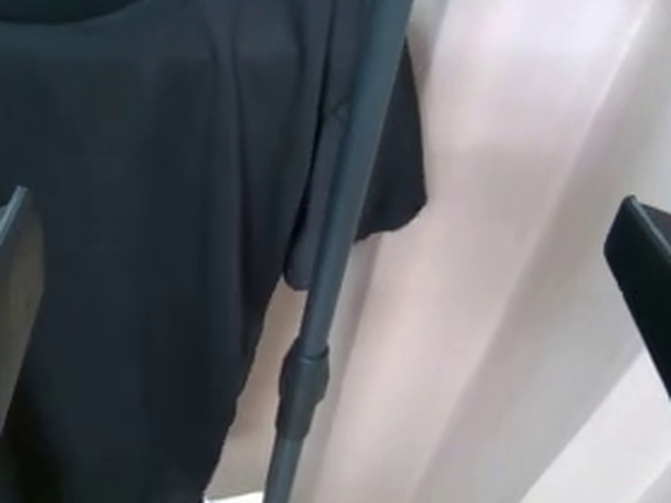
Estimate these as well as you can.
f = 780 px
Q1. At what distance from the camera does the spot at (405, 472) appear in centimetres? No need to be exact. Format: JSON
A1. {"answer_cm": 98}

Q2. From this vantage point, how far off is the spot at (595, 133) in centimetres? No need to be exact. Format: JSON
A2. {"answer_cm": 59}

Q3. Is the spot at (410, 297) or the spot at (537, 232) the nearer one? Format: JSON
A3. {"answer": "spot at (537, 232)"}

